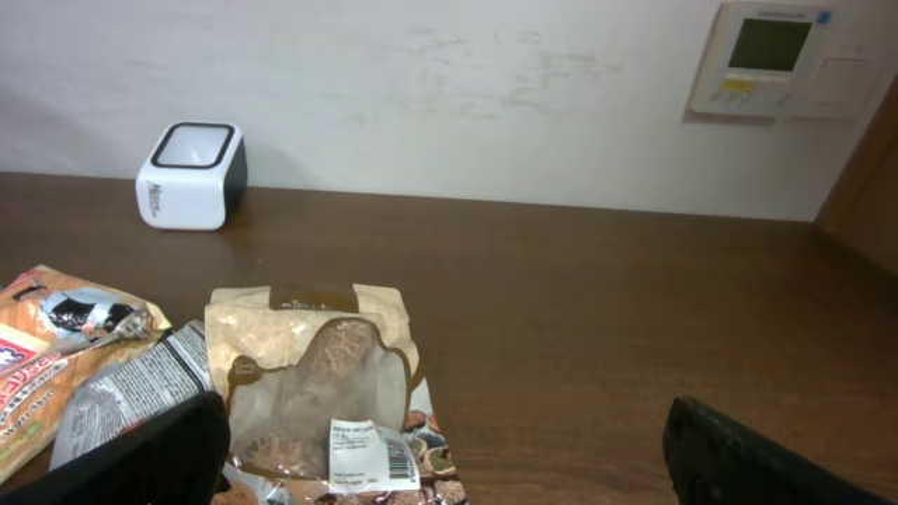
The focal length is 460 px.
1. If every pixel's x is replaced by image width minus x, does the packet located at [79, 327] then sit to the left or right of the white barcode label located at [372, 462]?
right
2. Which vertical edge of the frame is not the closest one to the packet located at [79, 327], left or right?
right
